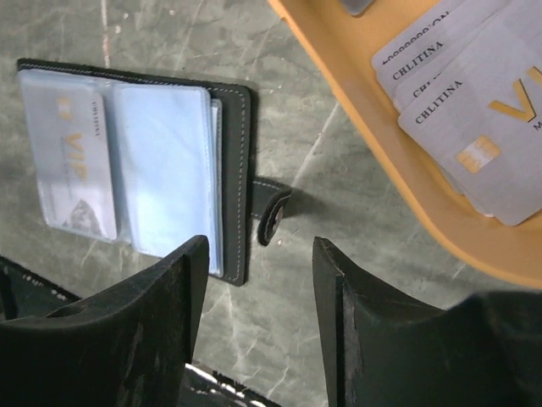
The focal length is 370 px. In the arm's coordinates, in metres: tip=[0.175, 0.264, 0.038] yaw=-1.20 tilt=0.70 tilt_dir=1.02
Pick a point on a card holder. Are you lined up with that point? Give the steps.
Card holder: at (236, 180)
Spot straight below the gripper: (291, 222)
Error right in the picture ≈ -0.026 m
Error up in the picture ≈ 0.019 m
Picture right, in the arm's axes = (cos(yaw), sin(yaw)) = (cos(-1.20), sin(-1.20)) = (0.362, -0.932)
Picture up, in the arm's axes = (-sin(yaw), cos(yaw)) = (0.932, 0.362)
Move = error right × picture right + error up × picture up = -0.026 × (0.362, -0.932) + 0.019 × (0.932, 0.362) = (0.008, 0.031) m
Target = tip + move = (0.175, 0.264) + (0.008, 0.031) = (0.183, 0.295) m
Length of the move = √(0.008² + 0.031²) = 0.032 m
Lined up (within 0.02 m)? 0.032 ≥ 0.02, so no
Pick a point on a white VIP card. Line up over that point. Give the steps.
White VIP card: at (520, 105)
Spot straight below the gripper: (291, 222)
Error right in the picture ≈ 0.082 m
Error up in the picture ≈ 0.057 m
Picture right, in the arm's axes = (cos(yaw), sin(yaw)) = (cos(-1.20), sin(-1.20)) = (0.362, -0.932)
Picture up, in the arm's axes = (-sin(yaw), cos(yaw)) = (0.932, 0.362)
Move = error right × picture right + error up × picture up = 0.082 × (0.362, -0.932) + 0.057 × (0.932, 0.362) = (0.083, -0.056) m
Target = tip + move = (0.175, 0.264) + (0.083, -0.056) = (0.258, 0.208) m
Length of the move = √(0.083² + (-0.056)²) = 0.100 m
Already lined up (within 0.02 m)? 0.100 ≥ 0.02, so no
